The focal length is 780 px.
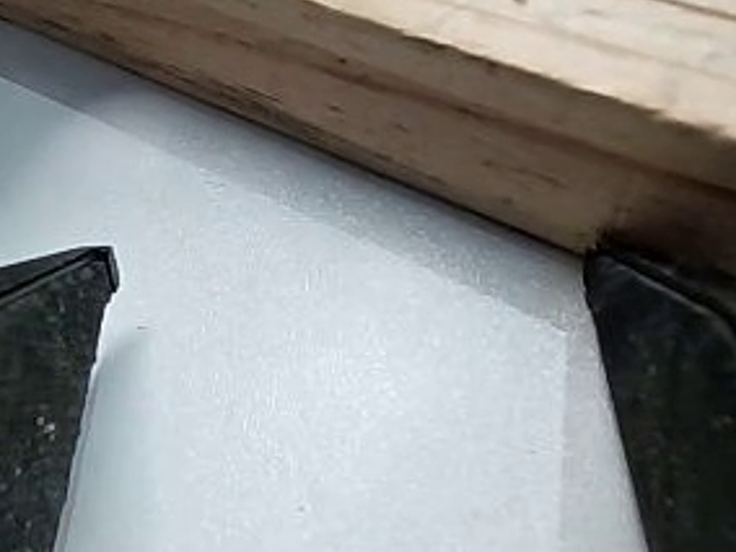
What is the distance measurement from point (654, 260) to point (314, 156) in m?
0.053

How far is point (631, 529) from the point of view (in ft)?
0.301

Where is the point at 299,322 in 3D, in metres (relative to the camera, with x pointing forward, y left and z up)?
(0.107, 0.009, -0.006)

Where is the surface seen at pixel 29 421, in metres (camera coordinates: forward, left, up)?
(0.076, 0.033, -0.014)

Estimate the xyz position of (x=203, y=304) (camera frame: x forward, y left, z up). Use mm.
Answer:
(109, 23, -4)

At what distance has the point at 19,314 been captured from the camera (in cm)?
7.5

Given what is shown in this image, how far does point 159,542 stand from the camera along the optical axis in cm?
9.3

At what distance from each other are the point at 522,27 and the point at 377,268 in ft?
0.126

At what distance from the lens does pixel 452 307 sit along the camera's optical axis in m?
0.107

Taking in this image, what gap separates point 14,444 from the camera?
7.4 centimetres

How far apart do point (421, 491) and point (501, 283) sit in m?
0.030

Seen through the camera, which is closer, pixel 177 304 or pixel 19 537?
pixel 19 537

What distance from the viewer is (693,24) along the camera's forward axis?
0.294 feet

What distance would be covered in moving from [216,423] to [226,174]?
4.0 cm

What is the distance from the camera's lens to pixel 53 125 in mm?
128

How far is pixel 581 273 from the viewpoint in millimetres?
109

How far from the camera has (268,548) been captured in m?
0.092

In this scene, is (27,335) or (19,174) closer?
(27,335)

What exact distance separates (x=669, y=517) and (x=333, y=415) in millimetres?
40
